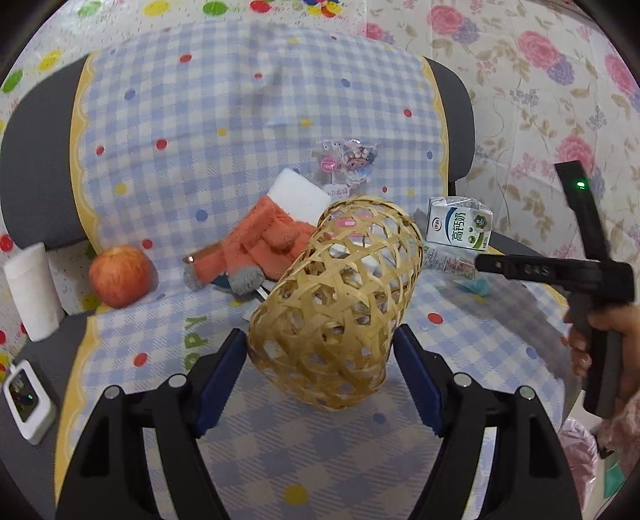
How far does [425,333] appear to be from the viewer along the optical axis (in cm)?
18.4

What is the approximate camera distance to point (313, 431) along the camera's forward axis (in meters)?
0.117

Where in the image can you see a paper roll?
(34, 292)

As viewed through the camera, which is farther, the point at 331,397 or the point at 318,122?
the point at 318,122

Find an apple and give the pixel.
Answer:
(120, 276)

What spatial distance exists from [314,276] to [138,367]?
176 millimetres

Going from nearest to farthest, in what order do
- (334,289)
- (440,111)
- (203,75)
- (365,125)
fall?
(334,289) < (203,75) < (365,125) < (440,111)

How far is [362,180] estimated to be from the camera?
1.115ft

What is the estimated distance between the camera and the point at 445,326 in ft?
0.632

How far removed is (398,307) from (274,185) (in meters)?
0.216

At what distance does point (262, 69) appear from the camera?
0.727ft

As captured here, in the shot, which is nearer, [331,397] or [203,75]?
[331,397]

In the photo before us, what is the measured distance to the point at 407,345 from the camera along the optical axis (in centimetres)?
9.2

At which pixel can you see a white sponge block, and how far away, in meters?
(298, 198), 0.272 meters

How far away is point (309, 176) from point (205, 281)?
186mm

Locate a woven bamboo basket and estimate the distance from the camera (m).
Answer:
[336, 304], 0.091 m

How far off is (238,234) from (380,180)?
0.246 metres

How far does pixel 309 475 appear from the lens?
0.095 m

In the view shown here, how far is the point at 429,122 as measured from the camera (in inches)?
13.45

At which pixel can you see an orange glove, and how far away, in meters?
(260, 244), 0.198 meters

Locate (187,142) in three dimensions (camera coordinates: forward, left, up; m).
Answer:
(0.215, 0.144, 0.140)

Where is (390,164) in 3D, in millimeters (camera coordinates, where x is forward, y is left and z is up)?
(347, -110, 164)
